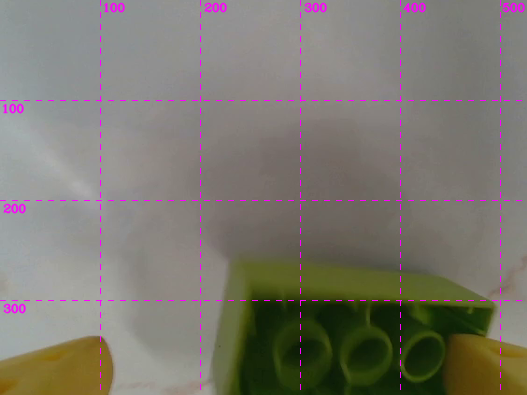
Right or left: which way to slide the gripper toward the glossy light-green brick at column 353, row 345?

right

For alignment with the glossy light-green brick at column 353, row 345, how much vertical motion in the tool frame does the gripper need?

up by 0.5 cm

